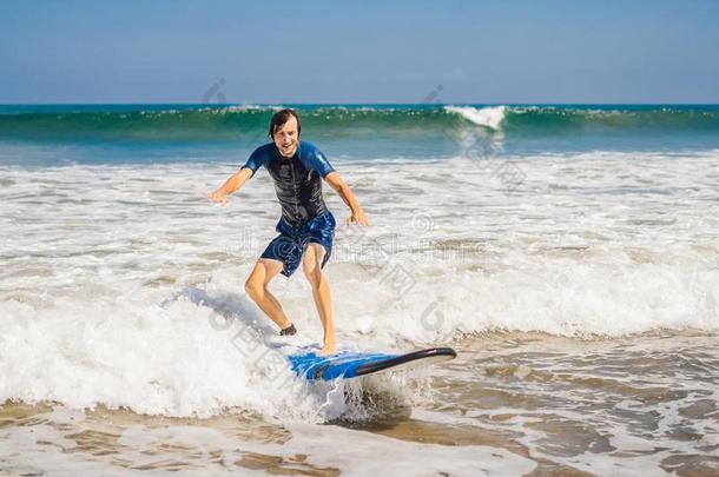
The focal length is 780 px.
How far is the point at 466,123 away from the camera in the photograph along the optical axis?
38.8 meters

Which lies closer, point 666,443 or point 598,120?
point 666,443

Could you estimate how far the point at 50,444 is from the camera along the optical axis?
13.9 feet

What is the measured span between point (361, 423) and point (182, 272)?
351cm

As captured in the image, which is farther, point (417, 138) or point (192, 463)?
point (417, 138)

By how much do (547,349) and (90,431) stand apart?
11.9ft

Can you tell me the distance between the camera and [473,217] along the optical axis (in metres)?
10.9

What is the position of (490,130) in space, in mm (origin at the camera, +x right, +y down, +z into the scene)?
(6160, -5083, 36750)

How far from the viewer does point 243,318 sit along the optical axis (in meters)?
6.04

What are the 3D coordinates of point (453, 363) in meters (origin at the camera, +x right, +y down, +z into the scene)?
(0.71, 0.94, 5.92)

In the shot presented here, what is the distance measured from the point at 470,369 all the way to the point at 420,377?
0.69 metres

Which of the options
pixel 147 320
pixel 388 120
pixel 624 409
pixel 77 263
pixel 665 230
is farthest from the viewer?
pixel 388 120

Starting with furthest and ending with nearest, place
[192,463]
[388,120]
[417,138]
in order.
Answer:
1. [388,120]
2. [417,138]
3. [192,463]

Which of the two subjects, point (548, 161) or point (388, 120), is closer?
point (548, 161)

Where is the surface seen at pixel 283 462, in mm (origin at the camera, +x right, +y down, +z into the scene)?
(-390, 1148, 4020)

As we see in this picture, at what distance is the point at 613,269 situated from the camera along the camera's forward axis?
8102 millimetres

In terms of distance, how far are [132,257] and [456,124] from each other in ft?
102

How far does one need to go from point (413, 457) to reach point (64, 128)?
30.9 m

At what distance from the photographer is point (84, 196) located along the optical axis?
12281mm

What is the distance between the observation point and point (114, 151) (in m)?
23.4

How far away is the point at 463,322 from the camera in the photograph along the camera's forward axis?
22.7ft

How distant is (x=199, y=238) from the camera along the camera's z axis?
30.1 ft

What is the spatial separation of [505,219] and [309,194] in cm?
575
